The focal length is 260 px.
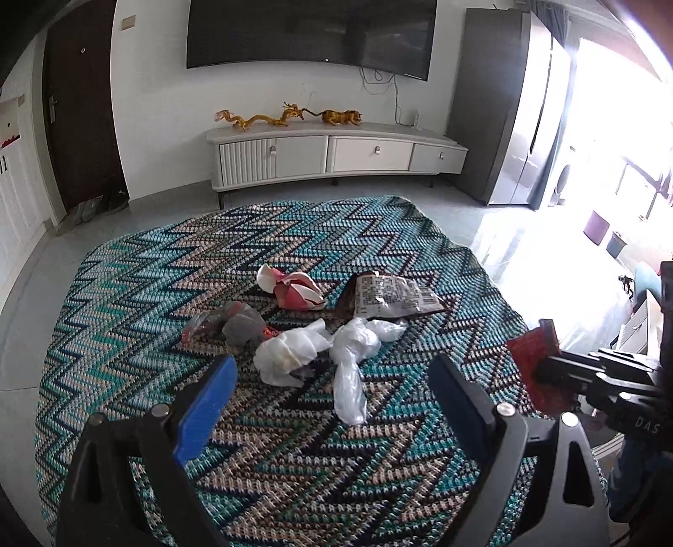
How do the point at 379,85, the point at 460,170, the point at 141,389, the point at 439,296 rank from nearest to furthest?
the point at 141,389 → the point at 439,296 → the point at 379,85 → the point at 460,170

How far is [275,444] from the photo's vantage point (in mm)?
158

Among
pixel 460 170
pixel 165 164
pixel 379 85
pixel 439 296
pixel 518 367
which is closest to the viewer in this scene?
pixel 518 367

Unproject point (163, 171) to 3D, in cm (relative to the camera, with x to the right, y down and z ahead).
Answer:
(-102.3, -67.3, 121.0)

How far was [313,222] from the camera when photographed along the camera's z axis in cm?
36.2

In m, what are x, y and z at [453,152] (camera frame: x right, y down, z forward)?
(0.914, -0.991, 1.625)

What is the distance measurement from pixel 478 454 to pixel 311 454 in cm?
13.2

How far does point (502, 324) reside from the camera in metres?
0.253

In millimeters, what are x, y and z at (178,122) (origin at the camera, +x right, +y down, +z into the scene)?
(-865, -904, 1049)

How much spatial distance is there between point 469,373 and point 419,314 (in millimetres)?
76

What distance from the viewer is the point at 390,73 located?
130.4 centimetres

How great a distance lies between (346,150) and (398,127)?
0.544 metres

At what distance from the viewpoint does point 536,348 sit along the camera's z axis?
125 mm

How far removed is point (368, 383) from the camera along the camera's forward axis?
0.201 metres

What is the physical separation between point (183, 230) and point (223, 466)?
0.310 metres

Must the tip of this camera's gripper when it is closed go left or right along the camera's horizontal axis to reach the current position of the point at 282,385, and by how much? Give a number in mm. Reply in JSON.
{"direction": "left", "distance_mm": 39}

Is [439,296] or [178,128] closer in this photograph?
[439,296]

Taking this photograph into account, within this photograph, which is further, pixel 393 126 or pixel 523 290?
pixel 393 126

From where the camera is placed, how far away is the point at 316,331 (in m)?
0.193

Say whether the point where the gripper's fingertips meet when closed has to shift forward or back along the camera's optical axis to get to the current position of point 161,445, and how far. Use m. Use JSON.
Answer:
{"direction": "back", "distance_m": 0.080}

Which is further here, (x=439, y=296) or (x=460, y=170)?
(x=460, y=170)

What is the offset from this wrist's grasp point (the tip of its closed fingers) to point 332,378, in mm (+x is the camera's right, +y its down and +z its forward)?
(-1, 43, 71)

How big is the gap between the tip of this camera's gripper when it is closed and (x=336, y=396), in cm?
6.3

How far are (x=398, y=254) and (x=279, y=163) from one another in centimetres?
115.3

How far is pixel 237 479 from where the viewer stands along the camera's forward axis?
13.3 centimetres

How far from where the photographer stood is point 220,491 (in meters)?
0.124

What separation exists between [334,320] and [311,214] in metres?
0.195
